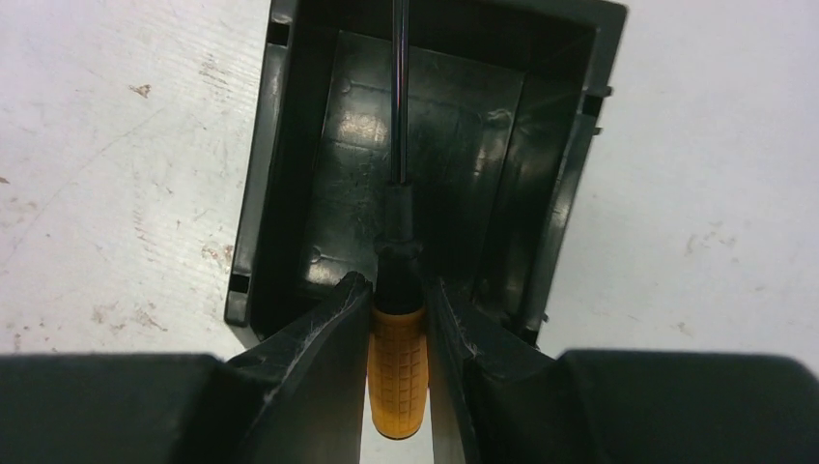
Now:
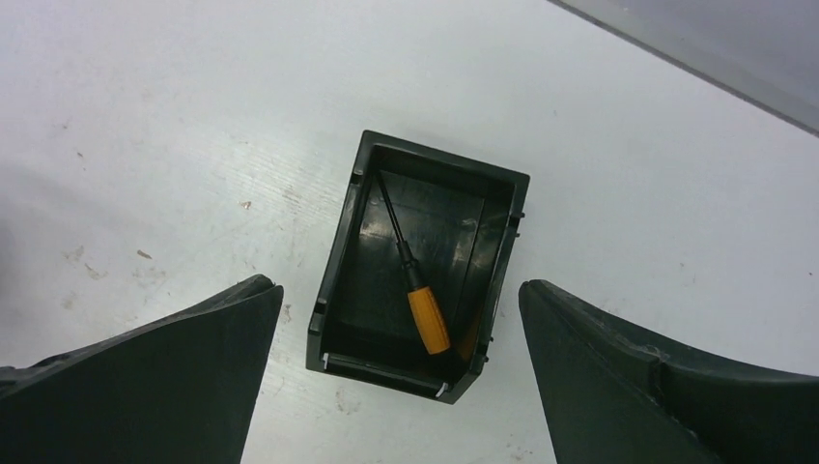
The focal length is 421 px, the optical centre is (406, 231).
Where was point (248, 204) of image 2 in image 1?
[146, 89]
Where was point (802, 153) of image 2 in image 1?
out of view
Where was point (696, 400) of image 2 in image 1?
on the gripper
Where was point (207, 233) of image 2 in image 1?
[89, 140]
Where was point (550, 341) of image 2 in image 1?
on the gripper
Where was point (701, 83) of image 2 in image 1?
out of view
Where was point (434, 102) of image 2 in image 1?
out of view
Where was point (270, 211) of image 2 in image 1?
[184, 100]
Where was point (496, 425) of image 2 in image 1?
hidden
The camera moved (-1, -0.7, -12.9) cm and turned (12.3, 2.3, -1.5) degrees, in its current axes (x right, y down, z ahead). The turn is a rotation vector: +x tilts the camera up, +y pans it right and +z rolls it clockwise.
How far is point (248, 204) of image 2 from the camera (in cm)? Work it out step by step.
Same point in image 1: (146, 89)
Lens distortion: small
With the camera's turn undone = (146, 89) rotated by (-12.3, -2.3, 1.5) degrees = (138, 175)
Parallax in x = 138 - 248 = -110 px
Pixels from centre = 138 - 406 = -268 px
Depth = (focal length * move right - pixels from centre * move ahead) / parallax = (421 * (-1) - (-268) * (-12.9)) / (-110) = (-421 - 3457.2) / (-110) = -3878.2 / (-110) = 35.3 cm
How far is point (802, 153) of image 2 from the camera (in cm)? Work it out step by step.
Same point in image 1: out of view, so can't triangulate
Estimated depth ≈ 38.8 cm
